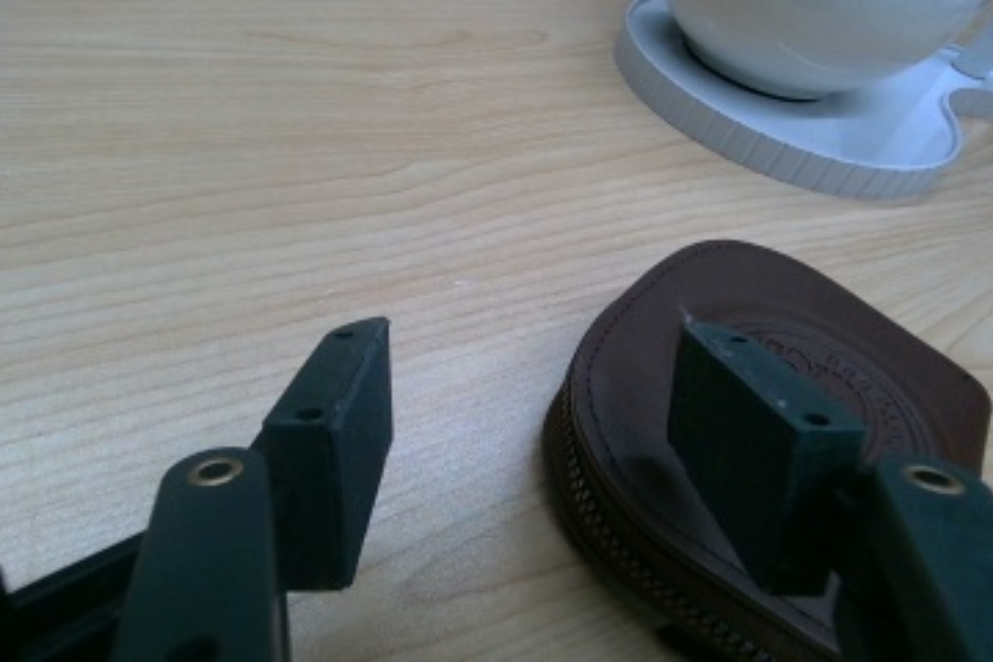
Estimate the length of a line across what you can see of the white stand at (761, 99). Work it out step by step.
Real span ≈ 16.4 cm
Edges: (627, 78), (957, 131)
Span in the image = √((957 − 627)² + (131 − 78)²) = 334 px
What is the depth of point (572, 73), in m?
0.273
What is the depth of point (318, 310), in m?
0.157
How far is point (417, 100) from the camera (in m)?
0.232
